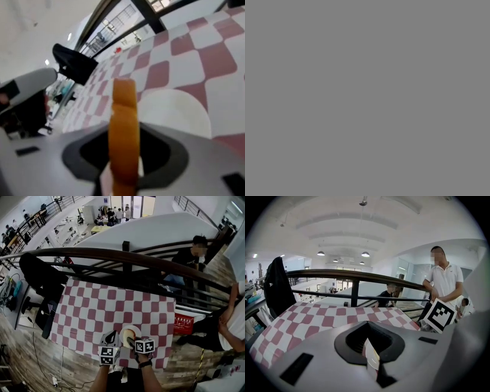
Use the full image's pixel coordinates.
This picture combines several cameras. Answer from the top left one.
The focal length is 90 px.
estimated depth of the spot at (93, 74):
0.666 metres
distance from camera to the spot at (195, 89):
0.131 metres
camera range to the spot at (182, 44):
0.183 metres
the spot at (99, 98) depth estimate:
0.378 metres
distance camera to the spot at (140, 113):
0.195 metres
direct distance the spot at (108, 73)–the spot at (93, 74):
0.286 metres
